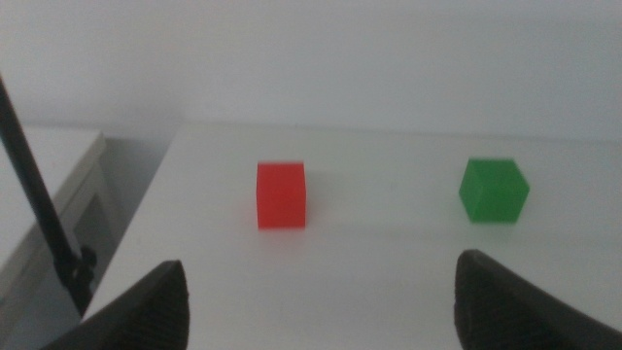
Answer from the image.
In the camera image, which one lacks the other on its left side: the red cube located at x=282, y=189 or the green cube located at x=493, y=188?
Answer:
the red cube
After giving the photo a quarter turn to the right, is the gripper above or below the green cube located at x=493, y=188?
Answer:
above
